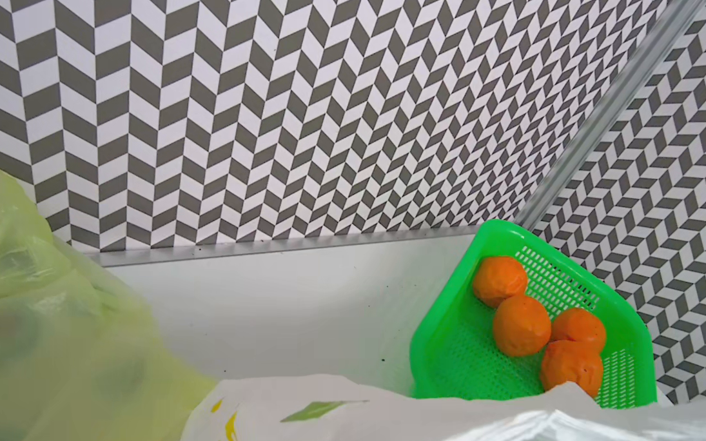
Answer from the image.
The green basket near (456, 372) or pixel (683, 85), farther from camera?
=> pixel (683, 85)
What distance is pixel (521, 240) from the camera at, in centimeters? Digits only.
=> 57.9
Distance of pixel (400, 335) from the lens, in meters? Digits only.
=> 0.539
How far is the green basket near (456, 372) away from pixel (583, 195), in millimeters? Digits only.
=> 465
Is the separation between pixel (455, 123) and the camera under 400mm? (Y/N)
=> N
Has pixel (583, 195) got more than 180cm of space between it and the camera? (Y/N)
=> N
